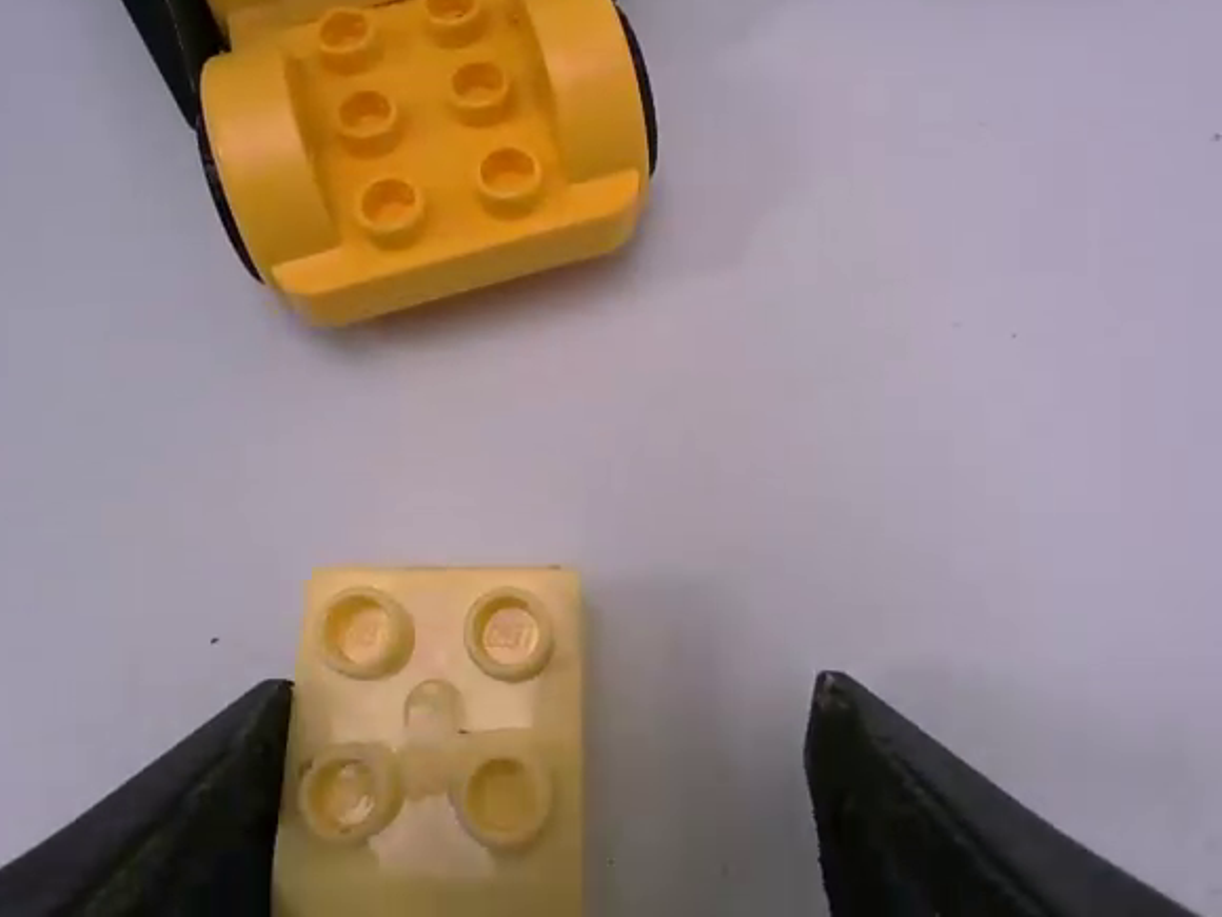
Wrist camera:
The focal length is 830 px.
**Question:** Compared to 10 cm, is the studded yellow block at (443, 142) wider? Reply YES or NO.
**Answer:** NO

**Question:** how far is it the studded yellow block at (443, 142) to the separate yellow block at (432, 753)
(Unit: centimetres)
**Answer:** 7.9 cm

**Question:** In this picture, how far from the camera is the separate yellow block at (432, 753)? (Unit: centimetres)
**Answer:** 8.7 cm

